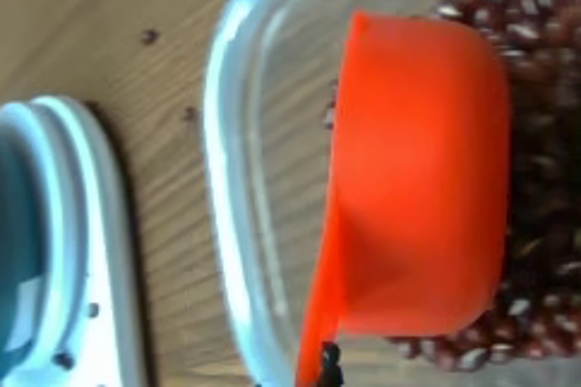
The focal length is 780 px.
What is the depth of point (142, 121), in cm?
38.5
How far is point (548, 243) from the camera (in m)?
0.174
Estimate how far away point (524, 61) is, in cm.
18.3
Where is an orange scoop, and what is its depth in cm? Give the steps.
Position in the image: (411, 258)
Edge pixels: (396, 334), (441, 22)
Size in the image = sqrt((441 - 396)^2 + (334 - 22)^2) = 315 px
Real size ≈ 5.9 cm
Distance from the camera = focal length * real size / size in the image = 780 * 5.9 / 315 = 14.6 cm
